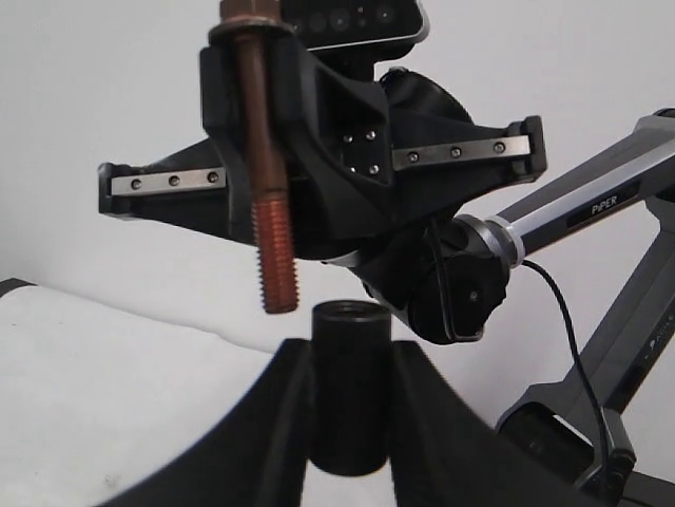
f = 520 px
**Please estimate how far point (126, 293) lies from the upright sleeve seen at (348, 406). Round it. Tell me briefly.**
29 in or so.

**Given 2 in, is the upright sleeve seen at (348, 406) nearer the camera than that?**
No

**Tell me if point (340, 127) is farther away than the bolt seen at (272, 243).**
Yes

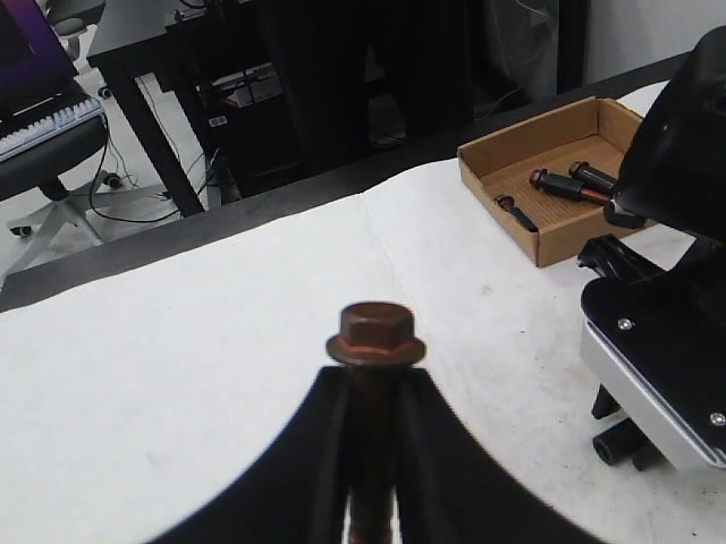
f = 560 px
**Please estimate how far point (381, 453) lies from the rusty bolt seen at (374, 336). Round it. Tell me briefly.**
1 in or so.

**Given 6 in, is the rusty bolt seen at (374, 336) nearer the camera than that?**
Yes

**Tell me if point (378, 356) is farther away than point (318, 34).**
No

